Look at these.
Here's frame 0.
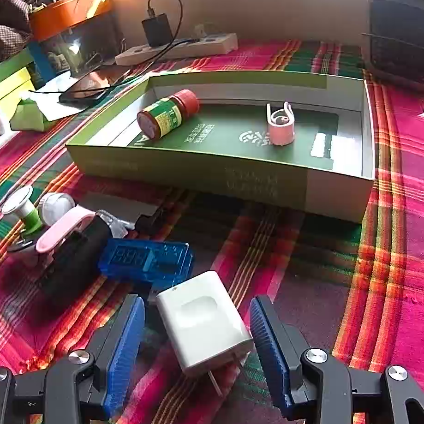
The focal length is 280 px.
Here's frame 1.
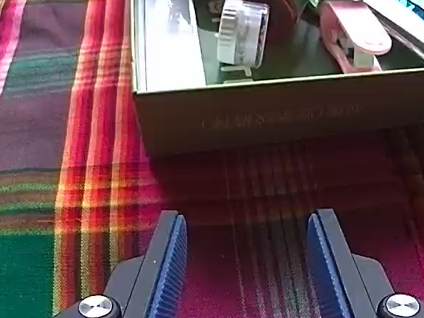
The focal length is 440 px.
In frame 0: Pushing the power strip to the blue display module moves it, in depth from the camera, closer
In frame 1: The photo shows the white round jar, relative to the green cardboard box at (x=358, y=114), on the left.
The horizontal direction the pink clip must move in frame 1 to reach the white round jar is left.
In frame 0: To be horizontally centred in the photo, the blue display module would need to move right.
